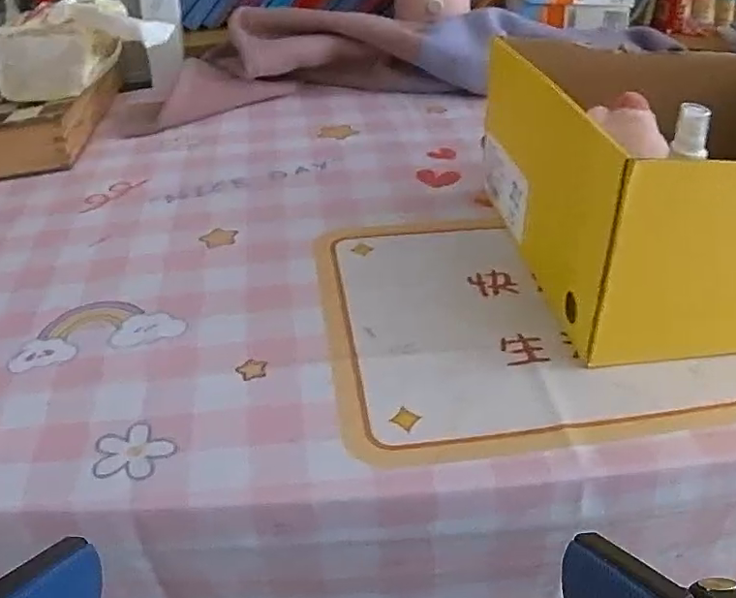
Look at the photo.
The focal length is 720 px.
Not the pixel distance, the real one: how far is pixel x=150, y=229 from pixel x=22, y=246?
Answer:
About 9.9 centimeters
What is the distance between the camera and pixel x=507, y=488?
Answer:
About 30.9 centimeters
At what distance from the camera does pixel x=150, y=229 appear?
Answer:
About 50.3 centimeters
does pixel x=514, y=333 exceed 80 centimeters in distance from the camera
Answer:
No
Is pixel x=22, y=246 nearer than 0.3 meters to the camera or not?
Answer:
No
